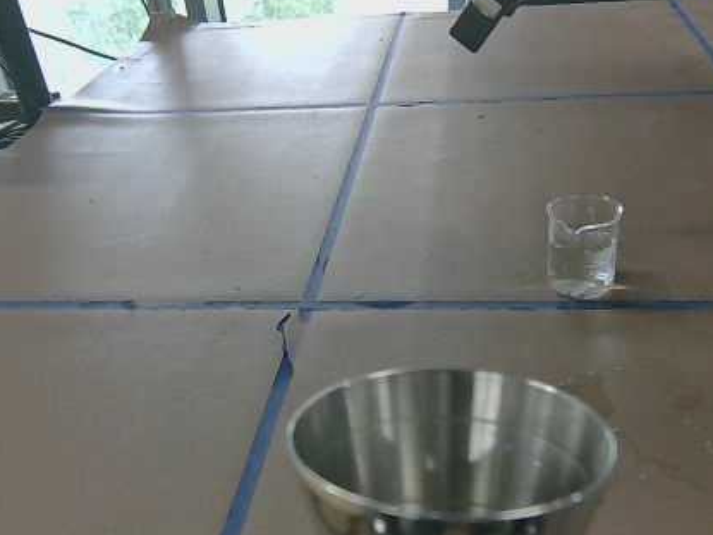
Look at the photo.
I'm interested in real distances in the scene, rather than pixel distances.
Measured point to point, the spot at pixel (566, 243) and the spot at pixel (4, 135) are 857 mm apart.
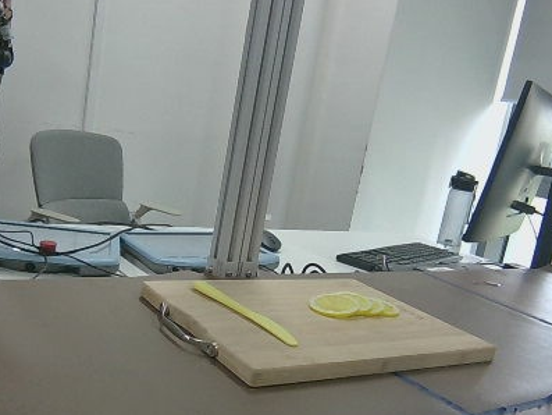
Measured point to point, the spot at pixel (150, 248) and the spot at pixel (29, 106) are 1558 mm apart.
